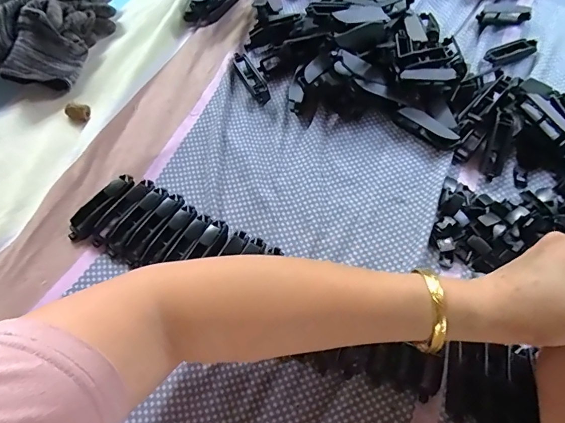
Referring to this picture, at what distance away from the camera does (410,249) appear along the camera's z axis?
360 millimetres

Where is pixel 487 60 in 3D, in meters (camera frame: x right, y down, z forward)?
(0.240, -0.177, 0.467)

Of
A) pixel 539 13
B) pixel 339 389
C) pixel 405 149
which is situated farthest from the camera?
pixel 539 13

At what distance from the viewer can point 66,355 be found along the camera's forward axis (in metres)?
0.201

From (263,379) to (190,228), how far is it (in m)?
0.143

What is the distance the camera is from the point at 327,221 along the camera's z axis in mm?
380

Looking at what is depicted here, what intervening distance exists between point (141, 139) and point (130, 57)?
5.15 inches

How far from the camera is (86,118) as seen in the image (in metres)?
0.441

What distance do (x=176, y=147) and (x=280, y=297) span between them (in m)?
0.235

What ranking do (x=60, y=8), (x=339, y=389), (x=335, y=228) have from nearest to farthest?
(x=339, y=389), (x=335, y=228), (x=60, y=8)

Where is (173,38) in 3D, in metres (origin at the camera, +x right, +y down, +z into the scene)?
(-0.133, -0.212, 0.492)

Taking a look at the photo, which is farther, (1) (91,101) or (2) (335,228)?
(1) (91,101)

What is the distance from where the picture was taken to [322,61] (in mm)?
427

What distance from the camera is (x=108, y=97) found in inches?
17.79

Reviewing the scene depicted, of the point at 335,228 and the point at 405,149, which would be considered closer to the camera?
the point at 335,228

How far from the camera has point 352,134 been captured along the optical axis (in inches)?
16.81

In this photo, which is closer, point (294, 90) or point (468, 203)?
point (468, 203)

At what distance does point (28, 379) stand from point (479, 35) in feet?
1.859

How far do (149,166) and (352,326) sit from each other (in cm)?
26.5

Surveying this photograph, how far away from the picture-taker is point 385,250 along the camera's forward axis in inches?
14.25

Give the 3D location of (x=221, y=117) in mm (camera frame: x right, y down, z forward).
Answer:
(-66, -101, 432)

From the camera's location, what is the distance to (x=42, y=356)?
198 millimetres

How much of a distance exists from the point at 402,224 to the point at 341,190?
67 millimetres
